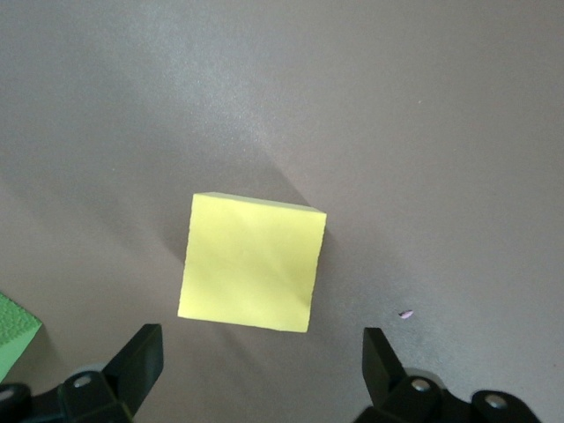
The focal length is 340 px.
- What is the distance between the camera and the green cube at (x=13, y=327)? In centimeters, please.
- 20.5 centimeters.
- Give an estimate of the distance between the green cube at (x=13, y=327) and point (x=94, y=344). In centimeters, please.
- 4.6 centimeters.
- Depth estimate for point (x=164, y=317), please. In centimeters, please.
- 22.4 centimeters.
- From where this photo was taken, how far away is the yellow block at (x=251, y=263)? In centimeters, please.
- 16.3 centimeters.
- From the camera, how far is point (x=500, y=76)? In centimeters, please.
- 21.8 centimeters.
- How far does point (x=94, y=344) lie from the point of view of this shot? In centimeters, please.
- 22.4 centimeters.
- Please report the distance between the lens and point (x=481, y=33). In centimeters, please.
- 21.5 centimeters.
